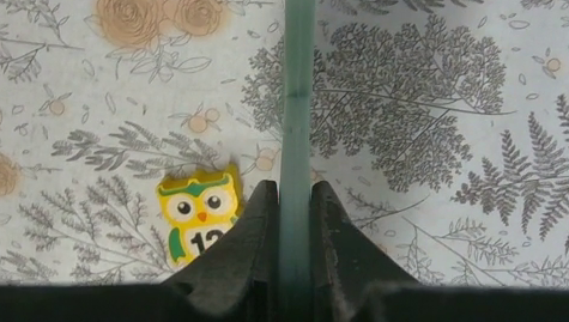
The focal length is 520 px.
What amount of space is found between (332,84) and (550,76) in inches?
5.05

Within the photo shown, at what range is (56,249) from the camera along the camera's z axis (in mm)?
353

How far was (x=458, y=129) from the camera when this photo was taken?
310mm

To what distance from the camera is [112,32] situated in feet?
1.012

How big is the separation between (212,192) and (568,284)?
236mm

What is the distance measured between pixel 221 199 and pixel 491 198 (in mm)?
167

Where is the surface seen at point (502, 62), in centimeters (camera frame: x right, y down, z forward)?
(12.8, -5.8, 29.7)

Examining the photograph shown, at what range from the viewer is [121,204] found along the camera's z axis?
34.0 cm

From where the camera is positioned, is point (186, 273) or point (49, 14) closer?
point (186, 273)

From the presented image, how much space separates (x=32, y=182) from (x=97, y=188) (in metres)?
0.043

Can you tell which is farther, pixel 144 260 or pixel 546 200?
pixel 144 260

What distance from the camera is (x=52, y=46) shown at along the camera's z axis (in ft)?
1.027

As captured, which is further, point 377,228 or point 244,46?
point 377,228

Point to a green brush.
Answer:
(300,50)

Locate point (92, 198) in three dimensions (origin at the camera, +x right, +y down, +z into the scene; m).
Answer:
(-0.124, 0.024, 0.340)

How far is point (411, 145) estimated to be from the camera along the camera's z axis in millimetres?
315

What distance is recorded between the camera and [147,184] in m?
0.335

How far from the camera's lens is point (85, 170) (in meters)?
0.335
